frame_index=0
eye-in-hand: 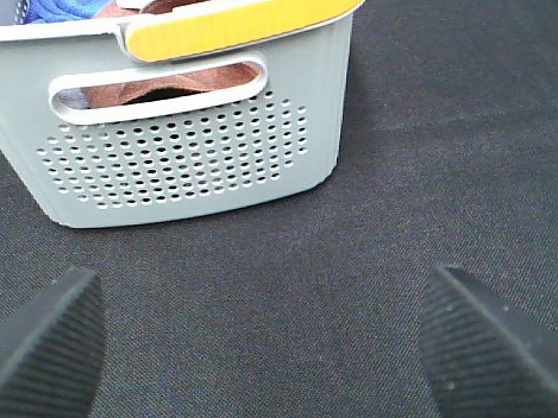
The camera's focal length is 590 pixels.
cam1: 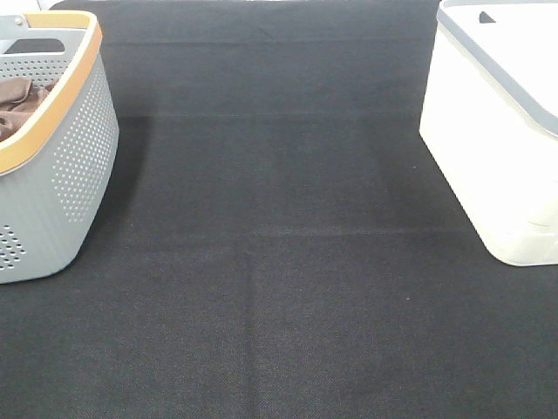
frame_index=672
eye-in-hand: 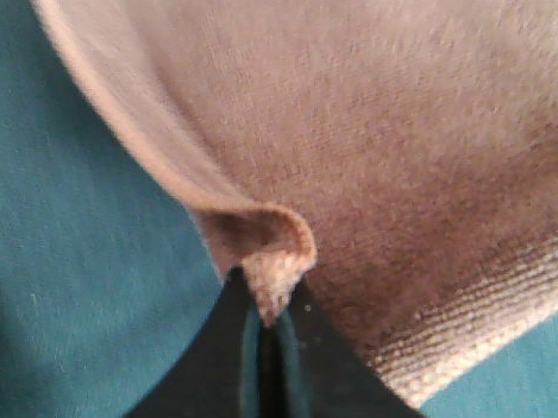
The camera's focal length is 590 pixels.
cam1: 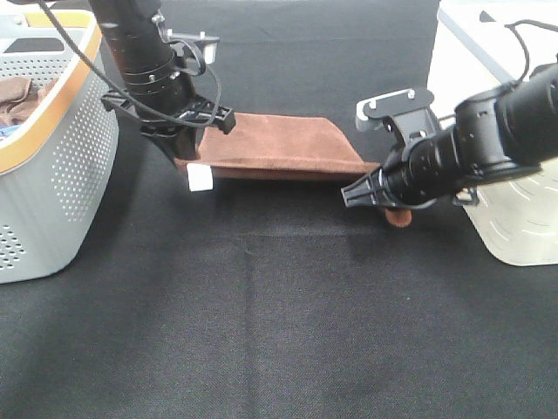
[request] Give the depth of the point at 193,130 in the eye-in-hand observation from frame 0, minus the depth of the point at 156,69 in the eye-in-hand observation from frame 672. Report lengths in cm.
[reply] 17.0 centimeters.
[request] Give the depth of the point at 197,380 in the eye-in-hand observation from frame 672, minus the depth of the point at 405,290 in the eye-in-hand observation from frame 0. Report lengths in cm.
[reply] -32.4 centimeters.
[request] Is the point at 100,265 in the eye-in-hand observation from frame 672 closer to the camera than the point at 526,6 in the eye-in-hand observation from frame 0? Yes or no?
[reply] Yes.
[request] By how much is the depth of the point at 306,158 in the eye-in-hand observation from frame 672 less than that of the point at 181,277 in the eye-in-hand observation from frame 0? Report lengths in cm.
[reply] 21.9 centimeters.
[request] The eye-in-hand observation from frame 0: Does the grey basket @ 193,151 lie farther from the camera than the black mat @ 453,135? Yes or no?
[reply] No.
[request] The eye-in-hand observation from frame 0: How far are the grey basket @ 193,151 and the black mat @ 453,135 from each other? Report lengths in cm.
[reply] 22.5 centimeters.
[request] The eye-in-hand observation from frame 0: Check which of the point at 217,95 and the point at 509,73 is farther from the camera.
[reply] The point at 509,73.
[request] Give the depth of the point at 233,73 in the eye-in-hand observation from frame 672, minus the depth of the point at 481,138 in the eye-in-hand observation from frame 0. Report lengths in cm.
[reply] -28.2 centimeters.
